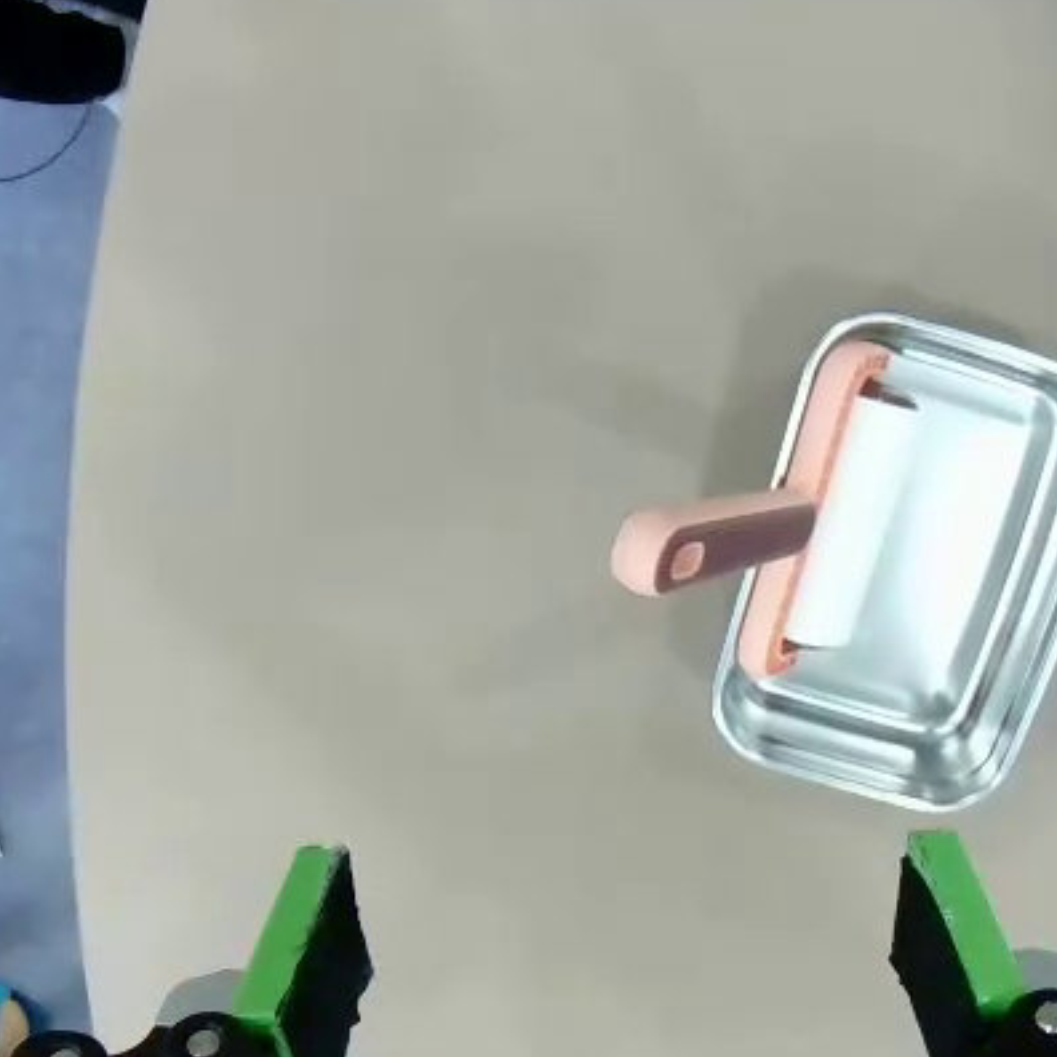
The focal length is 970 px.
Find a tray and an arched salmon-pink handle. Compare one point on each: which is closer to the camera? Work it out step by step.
Tray: at (911, 719), depth ≈ 42.4 cm
Arched salmon-pink handle: at (665, 551), depth ≈ 26.0 cm
Compare the depths: 26.0 < 42.4
Answer: arched salmon-pink handle
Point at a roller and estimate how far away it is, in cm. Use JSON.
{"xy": [810, 532], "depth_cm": 34.1}
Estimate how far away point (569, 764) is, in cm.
46.2
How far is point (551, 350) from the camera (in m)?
0.408
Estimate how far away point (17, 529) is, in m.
1.487
